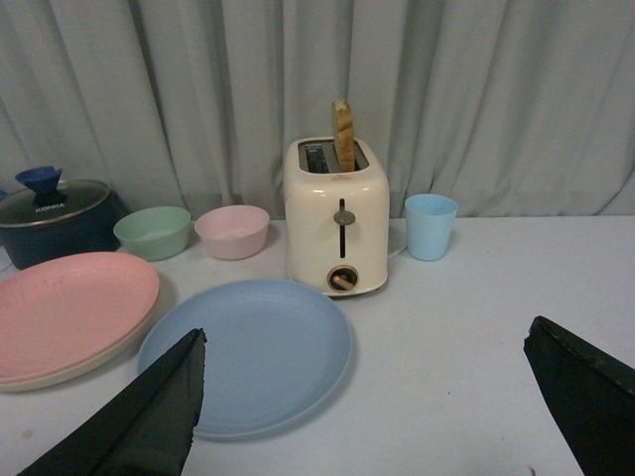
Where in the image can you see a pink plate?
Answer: (x=68, y=309)
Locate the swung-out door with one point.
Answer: not in this picture
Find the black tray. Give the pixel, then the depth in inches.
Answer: black tray not visible
